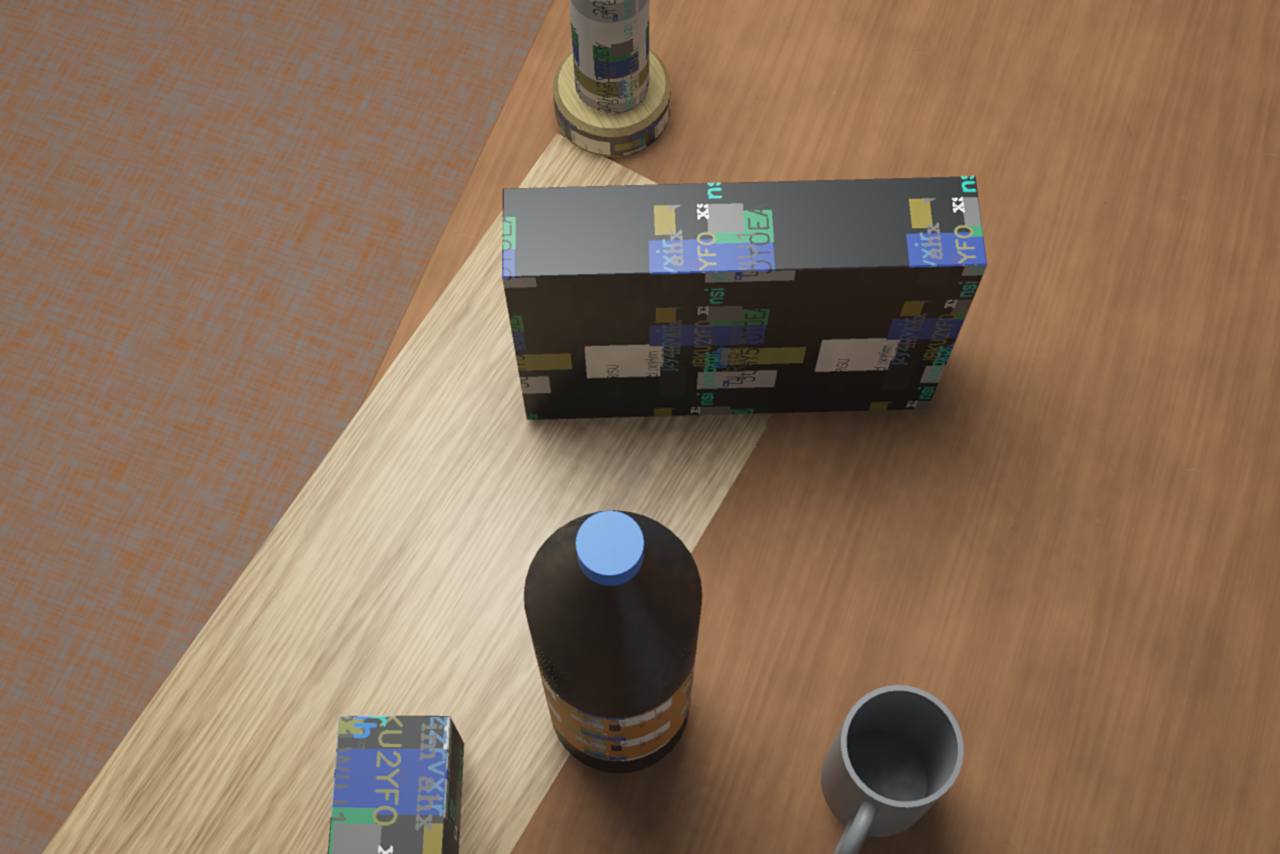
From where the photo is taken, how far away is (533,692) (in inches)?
38.92

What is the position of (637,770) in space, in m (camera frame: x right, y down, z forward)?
(-0.002, 0.211, 0.967)

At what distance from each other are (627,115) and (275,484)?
40.34 inches

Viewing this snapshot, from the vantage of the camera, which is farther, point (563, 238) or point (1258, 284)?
point (1258, 284)

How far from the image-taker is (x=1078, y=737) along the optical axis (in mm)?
977

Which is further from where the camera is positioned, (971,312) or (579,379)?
(971,312)

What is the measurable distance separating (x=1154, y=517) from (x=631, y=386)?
0.355 metres

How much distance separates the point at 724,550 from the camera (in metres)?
1.026

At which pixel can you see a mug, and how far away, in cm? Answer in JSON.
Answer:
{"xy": [891, 762], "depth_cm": 96.8}

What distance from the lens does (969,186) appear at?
0.898 metres

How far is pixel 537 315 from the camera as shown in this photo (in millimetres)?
919

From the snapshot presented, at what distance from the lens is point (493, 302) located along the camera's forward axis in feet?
3.598

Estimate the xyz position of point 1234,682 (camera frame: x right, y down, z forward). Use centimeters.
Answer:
(37.5, 16.1, 99.1)

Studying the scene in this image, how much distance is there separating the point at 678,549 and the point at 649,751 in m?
0.206

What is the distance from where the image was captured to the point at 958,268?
0.882 meters

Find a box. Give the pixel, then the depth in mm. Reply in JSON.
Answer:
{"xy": [738, 294], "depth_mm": 903}

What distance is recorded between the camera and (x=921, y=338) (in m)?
0.963

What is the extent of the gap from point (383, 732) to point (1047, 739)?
40.8cm
